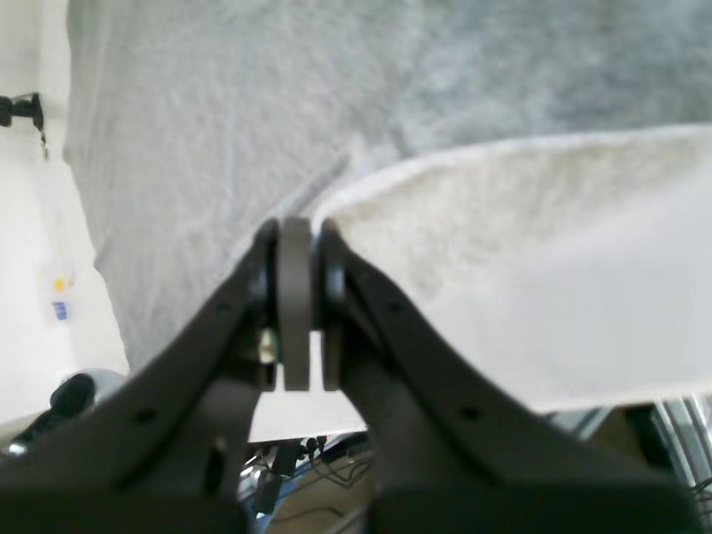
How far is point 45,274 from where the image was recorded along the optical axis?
95.9cm

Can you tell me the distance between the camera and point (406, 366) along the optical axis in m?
0.069

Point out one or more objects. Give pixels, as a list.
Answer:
- T-shirt (497, 94)

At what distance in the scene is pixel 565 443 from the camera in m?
0.057

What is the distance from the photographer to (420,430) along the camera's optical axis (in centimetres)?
6.4

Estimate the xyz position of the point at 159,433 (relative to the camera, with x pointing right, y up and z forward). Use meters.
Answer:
(-0.027, -0.023, 0.052)

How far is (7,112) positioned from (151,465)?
1095 millimetres

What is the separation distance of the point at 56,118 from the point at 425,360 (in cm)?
100.4

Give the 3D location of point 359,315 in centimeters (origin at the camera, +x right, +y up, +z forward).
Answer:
(0.0, -1.0, 8.6)

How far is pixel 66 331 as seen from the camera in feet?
3.234

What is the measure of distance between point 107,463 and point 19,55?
3.947ft

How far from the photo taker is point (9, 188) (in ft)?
3.007

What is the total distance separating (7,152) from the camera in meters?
0.916

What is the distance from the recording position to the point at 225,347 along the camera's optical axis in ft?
0.233
